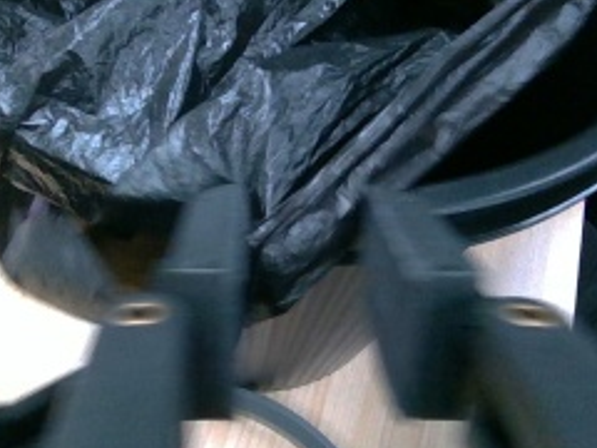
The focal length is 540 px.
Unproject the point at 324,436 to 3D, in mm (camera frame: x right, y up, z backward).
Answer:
(16, -135, -339)

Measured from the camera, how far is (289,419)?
13.46 inches

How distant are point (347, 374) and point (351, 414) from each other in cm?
2.6

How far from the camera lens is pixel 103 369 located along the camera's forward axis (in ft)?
0.209

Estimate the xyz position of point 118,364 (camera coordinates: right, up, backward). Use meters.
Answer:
(-0.022, -0.017, -0.064)

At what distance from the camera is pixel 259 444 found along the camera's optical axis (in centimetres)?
33.5

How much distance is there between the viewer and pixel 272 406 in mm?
344

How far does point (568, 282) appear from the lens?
16.33 inches

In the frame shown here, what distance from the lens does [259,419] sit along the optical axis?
341 millimetres

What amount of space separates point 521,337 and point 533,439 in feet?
0.051

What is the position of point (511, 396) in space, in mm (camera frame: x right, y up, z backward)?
(25, -21, -66)

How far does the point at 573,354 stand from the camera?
68mm

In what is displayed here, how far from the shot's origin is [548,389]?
0.061 metres

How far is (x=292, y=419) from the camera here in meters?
0.342
